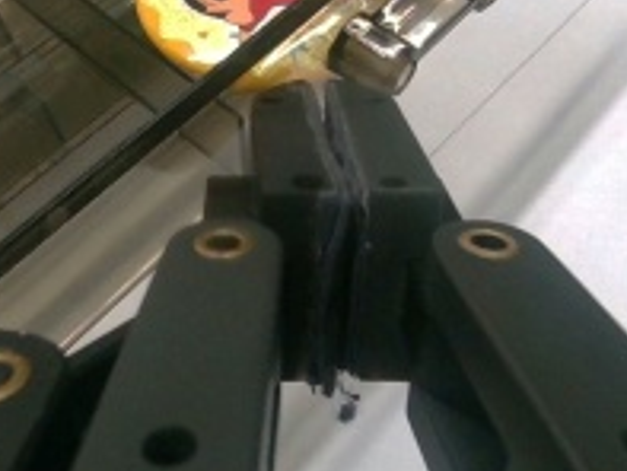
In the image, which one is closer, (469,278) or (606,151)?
(469,278)

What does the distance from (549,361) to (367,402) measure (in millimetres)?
99

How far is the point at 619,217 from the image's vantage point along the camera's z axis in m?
0.181

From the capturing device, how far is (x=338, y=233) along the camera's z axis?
88mm

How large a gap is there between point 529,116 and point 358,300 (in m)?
0.127

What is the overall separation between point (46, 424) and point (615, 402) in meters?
0.047

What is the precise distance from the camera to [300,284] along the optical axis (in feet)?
0.294

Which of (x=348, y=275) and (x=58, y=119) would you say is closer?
(x=348, y=275)

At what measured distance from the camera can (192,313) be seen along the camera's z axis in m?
0.068

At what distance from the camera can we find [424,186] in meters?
0.086

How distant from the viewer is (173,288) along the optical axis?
0.234 ft

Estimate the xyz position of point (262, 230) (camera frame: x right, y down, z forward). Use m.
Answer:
(-0.006, -0.001, 0.082)

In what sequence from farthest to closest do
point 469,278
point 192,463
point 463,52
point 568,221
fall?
1. point 463,52
2. point 568,221
3. point 469,278
4. point 192,463

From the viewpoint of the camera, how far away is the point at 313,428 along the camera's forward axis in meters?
0.156

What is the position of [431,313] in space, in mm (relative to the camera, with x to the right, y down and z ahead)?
(13, 9, 81)

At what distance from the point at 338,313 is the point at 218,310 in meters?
0.027

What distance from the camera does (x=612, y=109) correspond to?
198 millimetres

